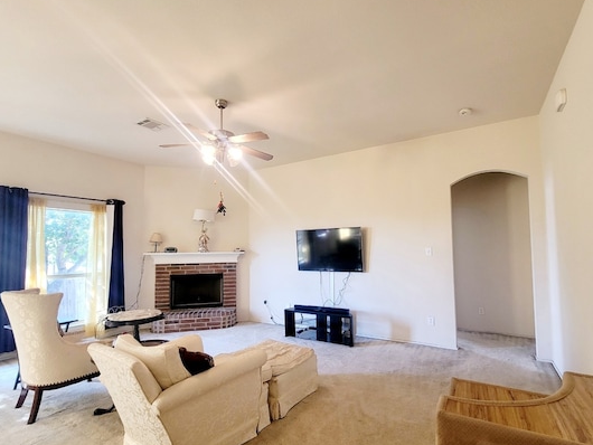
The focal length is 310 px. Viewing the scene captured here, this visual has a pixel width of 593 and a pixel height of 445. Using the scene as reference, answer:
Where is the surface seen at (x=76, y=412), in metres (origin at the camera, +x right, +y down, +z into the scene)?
(-1.88, 1.63, 2.73)

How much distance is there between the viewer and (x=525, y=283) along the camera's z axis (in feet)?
14.5

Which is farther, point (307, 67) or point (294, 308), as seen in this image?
point (294, 308)

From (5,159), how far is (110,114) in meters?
1.82

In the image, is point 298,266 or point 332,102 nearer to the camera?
point 332,102

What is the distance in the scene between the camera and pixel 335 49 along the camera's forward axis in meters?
2.49

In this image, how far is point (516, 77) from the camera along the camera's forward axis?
9.22ft

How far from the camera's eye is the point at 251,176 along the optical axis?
625cm

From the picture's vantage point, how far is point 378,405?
8.47ft

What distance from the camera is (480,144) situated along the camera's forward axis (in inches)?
155

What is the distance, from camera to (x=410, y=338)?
14.1 feet

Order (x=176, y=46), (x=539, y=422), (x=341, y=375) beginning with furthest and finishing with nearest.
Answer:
(x=341, y=375)
(x=176, y=46)
(x=539, y=422)

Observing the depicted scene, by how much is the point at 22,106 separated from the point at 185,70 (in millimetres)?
2107

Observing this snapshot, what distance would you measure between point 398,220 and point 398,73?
225cm

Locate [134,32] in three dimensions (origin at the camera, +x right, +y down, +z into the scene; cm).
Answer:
(-115, -136, 236)

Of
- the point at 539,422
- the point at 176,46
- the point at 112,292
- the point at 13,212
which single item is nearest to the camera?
the point at 539,422

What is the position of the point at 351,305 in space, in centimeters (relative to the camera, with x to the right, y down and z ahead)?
(90, 133, 487)

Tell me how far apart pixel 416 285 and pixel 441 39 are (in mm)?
3082

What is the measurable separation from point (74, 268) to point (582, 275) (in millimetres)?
6103

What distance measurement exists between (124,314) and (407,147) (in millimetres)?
4353

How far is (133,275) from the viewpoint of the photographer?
5.54 meters

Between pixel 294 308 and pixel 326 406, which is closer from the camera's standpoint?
pixel 326 406

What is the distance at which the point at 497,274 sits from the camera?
4665mm
